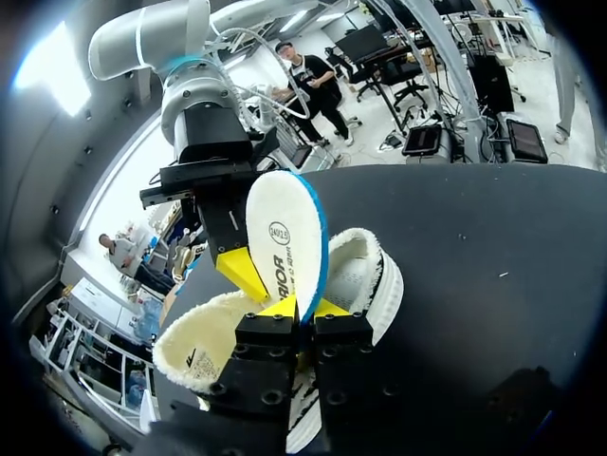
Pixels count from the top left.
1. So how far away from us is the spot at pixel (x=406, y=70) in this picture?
140 cm
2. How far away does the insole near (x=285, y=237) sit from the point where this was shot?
10 cm
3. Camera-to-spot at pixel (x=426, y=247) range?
15 cm
